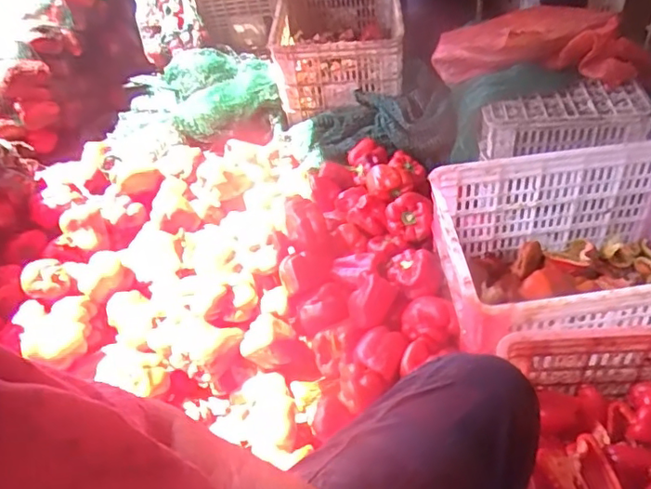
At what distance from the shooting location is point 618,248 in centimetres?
115.4

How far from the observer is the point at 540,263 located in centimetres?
106.9

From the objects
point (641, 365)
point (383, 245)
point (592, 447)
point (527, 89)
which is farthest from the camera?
point (527, 89)

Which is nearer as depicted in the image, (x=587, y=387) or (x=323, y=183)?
(x=587, y=387)

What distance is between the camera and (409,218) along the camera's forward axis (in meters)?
1.104

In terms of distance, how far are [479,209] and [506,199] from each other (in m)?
0.055

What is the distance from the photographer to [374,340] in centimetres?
94.5

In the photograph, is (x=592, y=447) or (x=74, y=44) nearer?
(x=592, y=447)

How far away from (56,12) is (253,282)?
3.554 feet

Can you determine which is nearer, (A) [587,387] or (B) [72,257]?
(A) [587,387]

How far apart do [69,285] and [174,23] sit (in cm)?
92.0

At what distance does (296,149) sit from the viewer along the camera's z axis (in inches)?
57.77

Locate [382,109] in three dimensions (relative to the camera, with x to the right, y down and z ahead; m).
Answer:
(0.144, -0.340, 1.424)

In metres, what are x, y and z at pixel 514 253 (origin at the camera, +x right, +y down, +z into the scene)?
(0.401, 0.019, 1.182)

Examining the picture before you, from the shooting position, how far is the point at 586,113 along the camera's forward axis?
115.2 cm

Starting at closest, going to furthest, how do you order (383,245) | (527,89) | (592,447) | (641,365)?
(592,447), (641,365), (383,245), (527,89)

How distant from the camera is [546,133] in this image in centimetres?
114.1

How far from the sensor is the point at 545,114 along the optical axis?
3.722 ft

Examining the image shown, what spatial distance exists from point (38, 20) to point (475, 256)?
134.2 cm

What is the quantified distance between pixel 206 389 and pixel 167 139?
30.55 inches

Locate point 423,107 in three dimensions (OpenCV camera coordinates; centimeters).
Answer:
(25.5, -35.6, 146.3)

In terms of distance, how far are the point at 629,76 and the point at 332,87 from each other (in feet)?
2.415

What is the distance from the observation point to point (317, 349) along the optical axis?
3.310 feet
